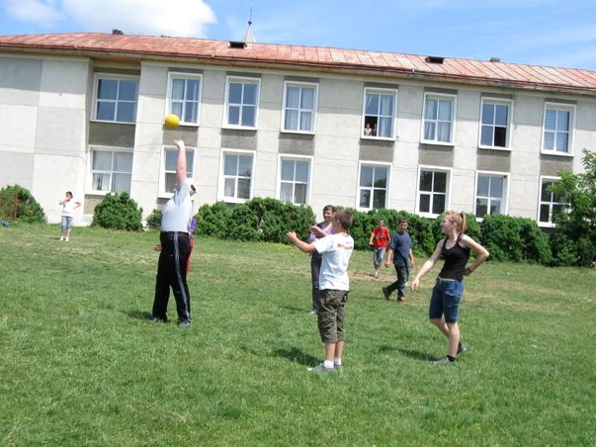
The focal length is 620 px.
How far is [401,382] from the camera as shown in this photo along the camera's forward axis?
6442 mm

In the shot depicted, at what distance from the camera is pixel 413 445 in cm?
474

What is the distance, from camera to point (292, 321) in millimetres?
9382

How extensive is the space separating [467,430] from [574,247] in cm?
2336

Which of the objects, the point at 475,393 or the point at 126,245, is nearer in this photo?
the point at 475,393

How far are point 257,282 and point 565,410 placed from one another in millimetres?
9057

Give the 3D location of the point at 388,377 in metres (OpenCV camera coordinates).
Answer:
(0.96, 1.63, 6.60)

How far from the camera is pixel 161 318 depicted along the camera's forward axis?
27.5ft

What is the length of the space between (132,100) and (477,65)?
17.2m

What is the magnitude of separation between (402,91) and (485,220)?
272 inches

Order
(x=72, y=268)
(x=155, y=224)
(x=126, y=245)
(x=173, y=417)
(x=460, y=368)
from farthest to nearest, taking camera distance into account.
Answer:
(x=155, y=224) > (x=126, y=245) > (x=72, y=268) > (x=460, y=368) > (x=173, y=417)

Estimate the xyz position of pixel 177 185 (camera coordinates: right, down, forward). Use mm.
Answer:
(-1583, -500, 8161)

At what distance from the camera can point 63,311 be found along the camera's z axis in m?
8.25

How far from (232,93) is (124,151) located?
586 centimetres

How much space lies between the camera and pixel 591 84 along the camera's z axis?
29.4m

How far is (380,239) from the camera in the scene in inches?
669

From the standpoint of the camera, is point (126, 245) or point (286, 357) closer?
point (286, 357)

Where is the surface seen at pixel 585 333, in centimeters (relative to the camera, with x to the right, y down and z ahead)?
(483, 185, 1049)

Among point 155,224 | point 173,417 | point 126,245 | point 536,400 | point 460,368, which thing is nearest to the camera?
point 173,417

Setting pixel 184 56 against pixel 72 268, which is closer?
pixel 72 268

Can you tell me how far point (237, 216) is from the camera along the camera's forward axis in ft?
85.2

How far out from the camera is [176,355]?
21.6 ft

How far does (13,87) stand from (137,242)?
12055mm
